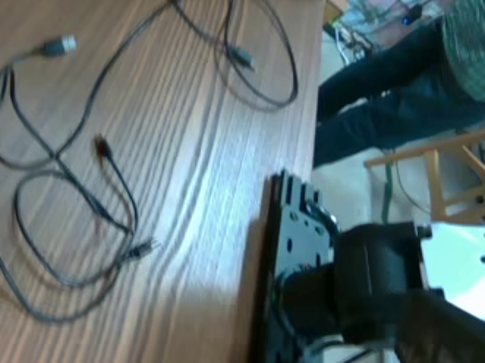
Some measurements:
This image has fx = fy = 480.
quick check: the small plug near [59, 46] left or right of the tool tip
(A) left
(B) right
A
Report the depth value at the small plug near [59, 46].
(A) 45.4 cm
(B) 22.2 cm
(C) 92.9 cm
A
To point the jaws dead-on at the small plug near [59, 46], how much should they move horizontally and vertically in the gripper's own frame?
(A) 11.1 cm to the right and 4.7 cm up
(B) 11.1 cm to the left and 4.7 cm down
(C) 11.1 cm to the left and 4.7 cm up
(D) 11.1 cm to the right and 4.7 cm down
B
